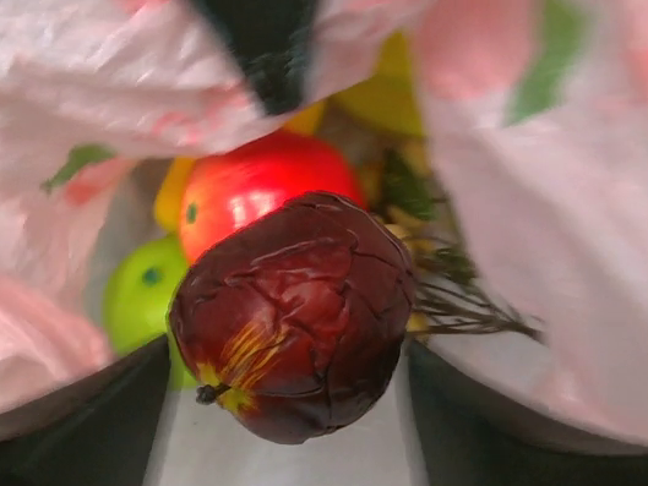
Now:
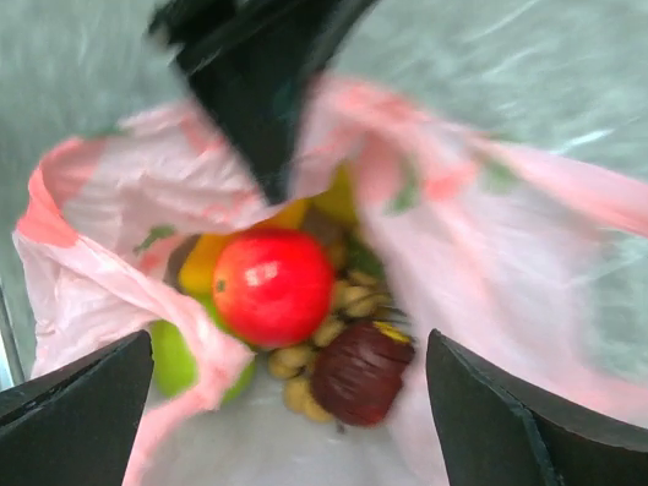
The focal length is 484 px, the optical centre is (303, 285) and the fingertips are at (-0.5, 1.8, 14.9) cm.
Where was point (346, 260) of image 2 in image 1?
[384, 190]
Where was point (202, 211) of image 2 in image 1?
[150, 125]
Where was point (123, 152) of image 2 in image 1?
out of view
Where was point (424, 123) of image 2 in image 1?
out of view
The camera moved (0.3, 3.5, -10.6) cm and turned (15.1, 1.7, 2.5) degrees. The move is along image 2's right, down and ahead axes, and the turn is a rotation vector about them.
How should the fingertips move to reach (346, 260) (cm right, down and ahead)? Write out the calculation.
Match in image 1: (384, 190)
Lens distortion: small
Without the rotation = (384, 190) rotated by (-15.1, -1.7, -2.5) degrees = (367, 316)
Disparity in y = 316 - 260 = 56 px
Pixels from centre = 316 - 285 = 31 px
Depth = (focal length · move down - pixels from centre · move ahead) / disparity = (484 · 3.5 - 31 · (-10.6)) / 56 = (1694 - (-328.6)) / 56 = 2022.6 / 56 = 36.1 cm
Right of the camera = (x - centre x) · depth / focal length = (346 - 303) · 36.1 / 484 = 3.2 cm
Down from the camera = (y - centre y) · depth / focal length = (260 - 285) · 36.1 / 484 = -1.9 cm
Offset = (right, down, depth) - fingertips = (3.2, -1.9, 36.1) - (-0.5, 1.8, 14.9) = (3.7, -3.7, 21.2) cm
Between the fingers? no
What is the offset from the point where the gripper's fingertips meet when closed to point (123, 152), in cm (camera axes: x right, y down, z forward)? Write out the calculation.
Match in image 1: out of view, so can't triangulate
Depth ≈ 23.9 cm
Right of the camera = (x - centre x) · depth / focal length = (123 - 303) · 23.9 / 484 = -8.9 cm
Down from the camera = (y - centre y) · depth / focal length = (152 - 285) · 23.9 / 484 = -6.6 cm
Offset = (right, down, depth) - fingertips = (-8.9, -6.6, 23.9) - (-0.5, 1.8, 14.9) = (-8.4, -8.4, 9.0) cm
Between the fingers? no
